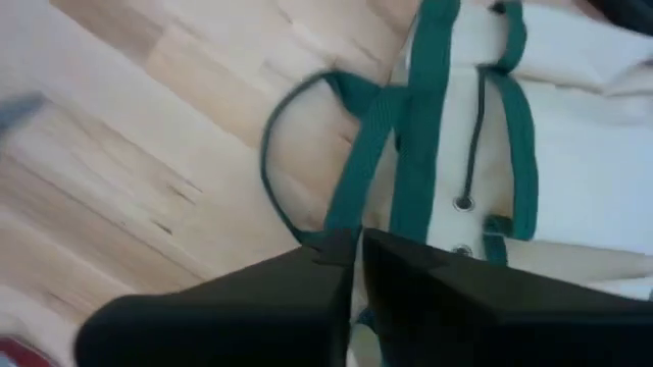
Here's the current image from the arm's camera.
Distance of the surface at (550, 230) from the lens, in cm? ~14 centimeters
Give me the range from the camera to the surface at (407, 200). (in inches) ~6 inches
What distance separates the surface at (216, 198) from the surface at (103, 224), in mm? ~79 millimeters
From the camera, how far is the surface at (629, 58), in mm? ~161 millimeters
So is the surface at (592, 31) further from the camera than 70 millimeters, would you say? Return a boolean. true
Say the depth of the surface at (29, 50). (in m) ~0.21 meters
